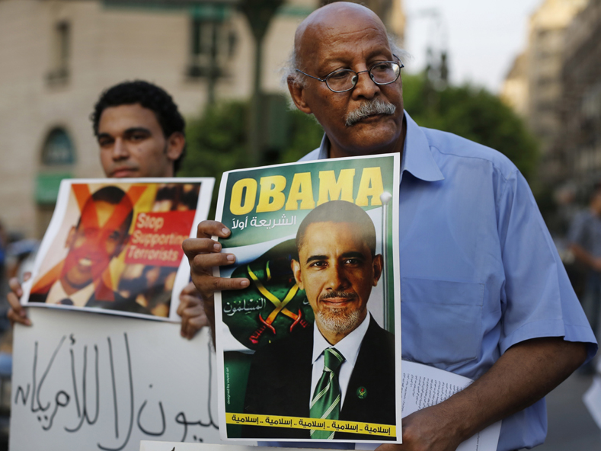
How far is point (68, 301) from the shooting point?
217cm

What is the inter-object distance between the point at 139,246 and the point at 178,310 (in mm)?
269

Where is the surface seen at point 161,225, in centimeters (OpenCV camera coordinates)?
(-47, 0, 222)

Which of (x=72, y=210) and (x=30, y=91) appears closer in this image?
(x=72, y=210)

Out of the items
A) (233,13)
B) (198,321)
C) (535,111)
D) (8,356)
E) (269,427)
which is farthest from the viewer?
(535,111)

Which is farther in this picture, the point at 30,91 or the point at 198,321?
the point at 30,91

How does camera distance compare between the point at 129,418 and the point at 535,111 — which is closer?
the point at 129,418

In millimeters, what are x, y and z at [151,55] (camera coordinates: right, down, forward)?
(-4152, -4735, 18143)

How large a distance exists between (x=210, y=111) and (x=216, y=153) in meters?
0.96

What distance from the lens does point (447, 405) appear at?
4.64 ft

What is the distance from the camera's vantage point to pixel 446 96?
17.0 m

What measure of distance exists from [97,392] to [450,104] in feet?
51.9

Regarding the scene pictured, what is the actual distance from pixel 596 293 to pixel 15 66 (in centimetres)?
1843

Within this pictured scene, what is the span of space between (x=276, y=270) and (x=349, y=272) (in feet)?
0.56

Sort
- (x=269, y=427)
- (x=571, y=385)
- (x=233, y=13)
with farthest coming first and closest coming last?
1. (x=233, y=13)
2. (x=571, y=385)
3. (x=269, y=427)

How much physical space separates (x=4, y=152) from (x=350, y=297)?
21.2 metres

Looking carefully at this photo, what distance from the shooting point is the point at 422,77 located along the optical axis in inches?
690

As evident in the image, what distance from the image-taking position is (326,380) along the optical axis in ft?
4.57

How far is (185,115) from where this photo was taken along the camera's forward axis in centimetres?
1722

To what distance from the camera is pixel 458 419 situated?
140cm

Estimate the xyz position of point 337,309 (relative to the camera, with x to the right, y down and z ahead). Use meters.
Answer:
(0.08, 0.18, 1.38)

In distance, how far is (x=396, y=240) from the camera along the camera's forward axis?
1.35 meters

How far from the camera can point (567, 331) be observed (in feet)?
4.87
